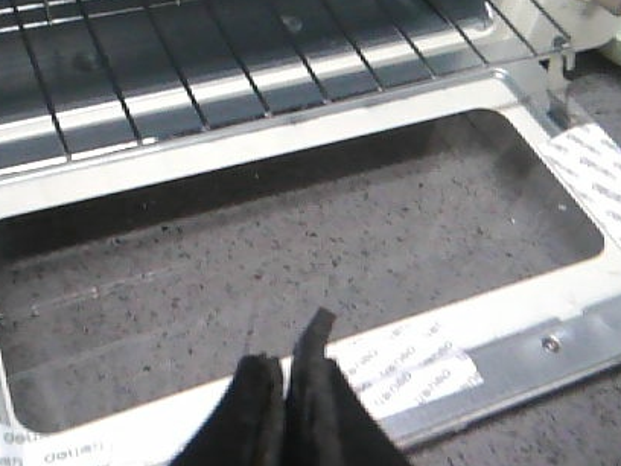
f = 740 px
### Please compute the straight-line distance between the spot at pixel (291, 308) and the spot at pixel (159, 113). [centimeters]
Measured in 3D, the distance from the spot at pixel (291, 308) to the spot at pixel (159, 113) is 9.4 cm.

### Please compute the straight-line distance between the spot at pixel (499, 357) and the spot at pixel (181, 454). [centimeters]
Measured in 3D, the distance from the spot at pixel (499, 357) to the spot at pixel (181, 454) is 17.9 cm.

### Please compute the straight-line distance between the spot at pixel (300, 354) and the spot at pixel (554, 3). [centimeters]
Measured in 3D, the distance from the spot at pixel (300, 354) to the spot at pixel (554, 3) is 28.0 cm.

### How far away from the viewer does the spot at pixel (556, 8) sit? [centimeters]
The z-distance from the camera to the spot at pixel (556, 8) is 34.9 cm.

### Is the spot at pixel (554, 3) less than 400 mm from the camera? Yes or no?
Yes.

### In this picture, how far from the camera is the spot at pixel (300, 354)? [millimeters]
In camera coordinates, the spot at pixel (300, 354) has a depth of 123 mm.

